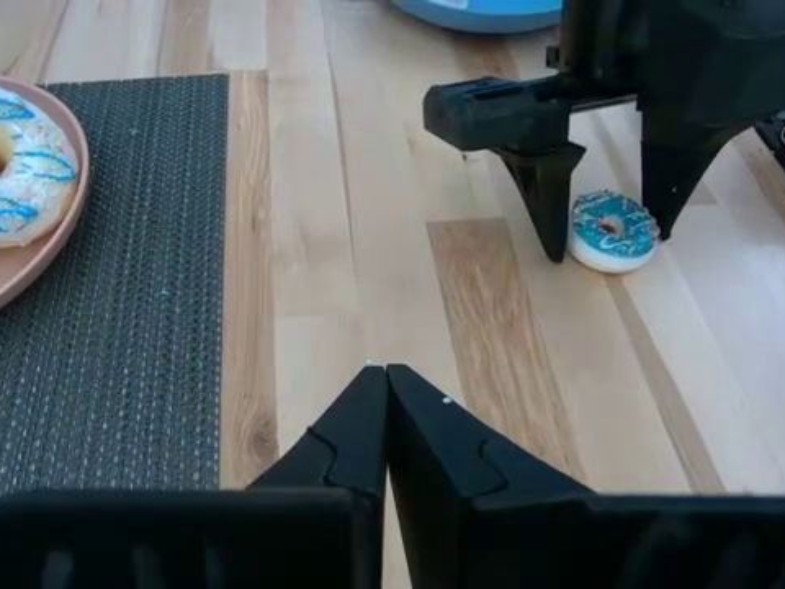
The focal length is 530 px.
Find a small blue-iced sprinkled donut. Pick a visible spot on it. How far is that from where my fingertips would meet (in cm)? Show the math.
Where the fingertips would meet: at (390, 392), depth ≈ 11.0 cm
Small blue-iced sprinkled donut: at (615, 226), depth ≈ 28.0 cm
Ahead = object depth − fingertip depth = 28.0 − 11.0 = 17.0 cm
Right of the fingertips ≈ 13.6 cm
Down from the fingertips ≈ -5.8 cm
Total distance = √(ahead² + right² + down²) = √(17.0² + 13.6² + (-5.8)²) = 22.5 cm
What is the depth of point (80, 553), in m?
0.035
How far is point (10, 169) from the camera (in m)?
0.265
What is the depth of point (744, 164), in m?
0.330
